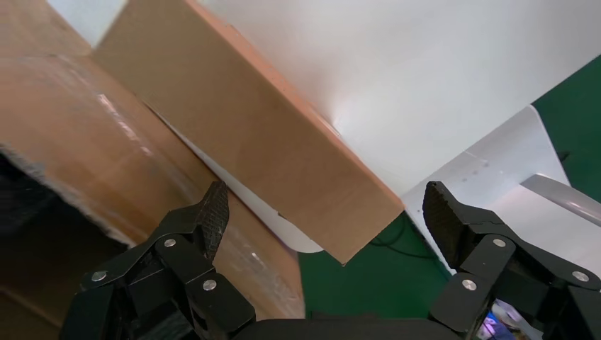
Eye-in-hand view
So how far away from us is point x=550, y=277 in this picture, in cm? ~9.4 centimetres.
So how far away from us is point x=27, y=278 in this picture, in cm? ~40.5 centimetres.
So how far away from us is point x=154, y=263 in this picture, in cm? ~10.5 centimetres.
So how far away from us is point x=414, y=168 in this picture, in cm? ~47.1 centimetres.
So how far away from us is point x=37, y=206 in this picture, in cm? ~39.0 centimetres.
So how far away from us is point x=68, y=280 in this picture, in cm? ~44.2 centimetres.
